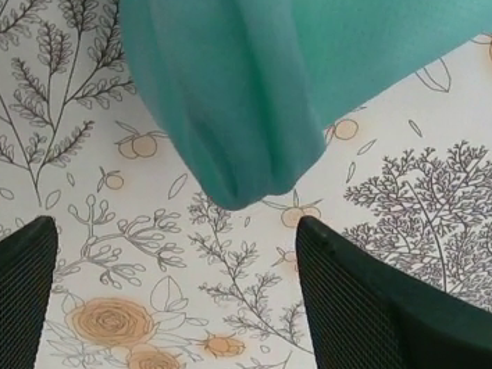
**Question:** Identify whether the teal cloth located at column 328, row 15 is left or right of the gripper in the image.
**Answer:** right

